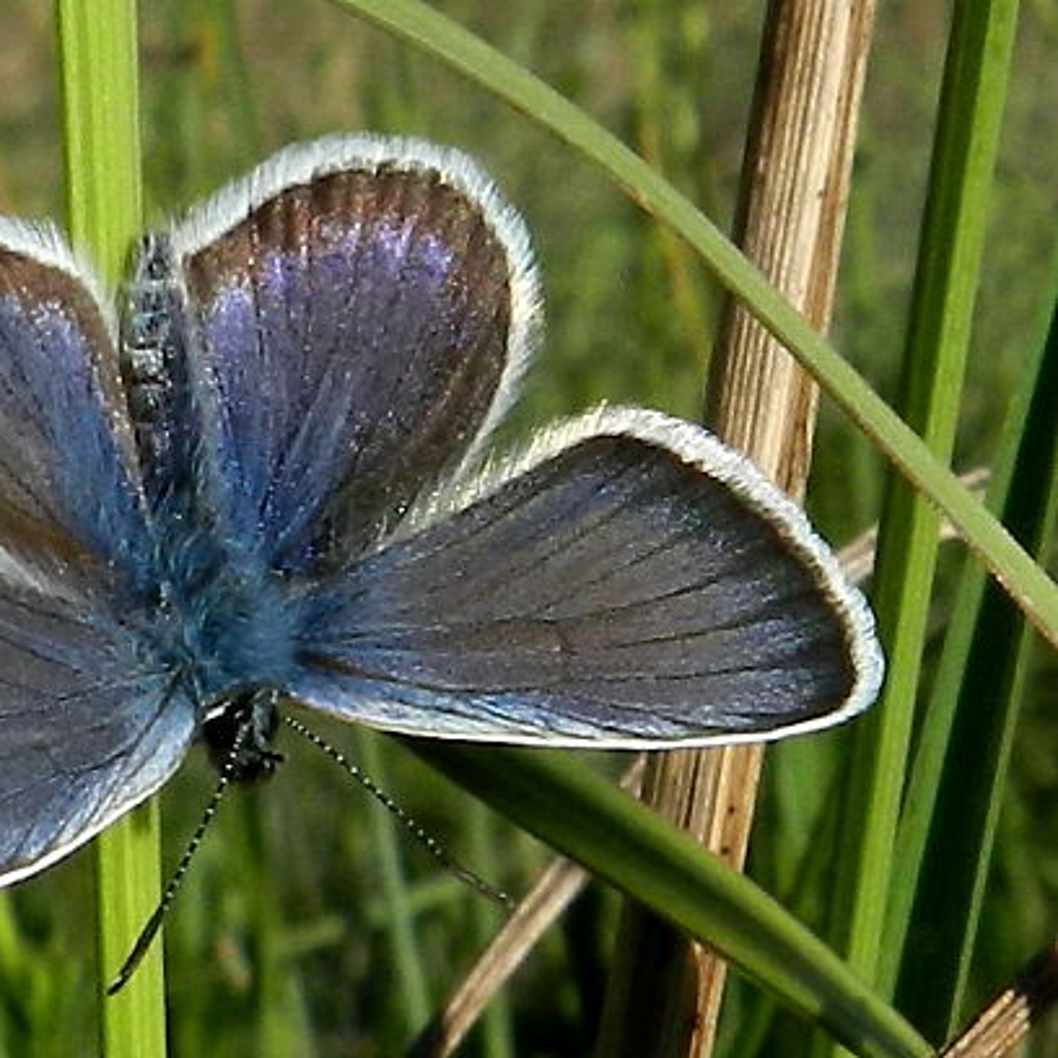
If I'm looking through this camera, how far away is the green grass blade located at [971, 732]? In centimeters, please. Close to 11.5 centimeters.
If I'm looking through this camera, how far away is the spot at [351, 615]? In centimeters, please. Close to 12.9 centimeters.
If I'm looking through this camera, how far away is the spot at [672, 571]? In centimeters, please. Close to 11.9 centimeters.
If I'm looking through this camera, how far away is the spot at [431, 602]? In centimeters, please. Close to 12.7 centimeters.
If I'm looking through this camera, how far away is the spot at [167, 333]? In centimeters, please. Close to 13.2 centimeters.
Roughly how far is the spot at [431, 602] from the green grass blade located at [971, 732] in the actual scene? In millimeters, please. They're about 20 millimeters apart.
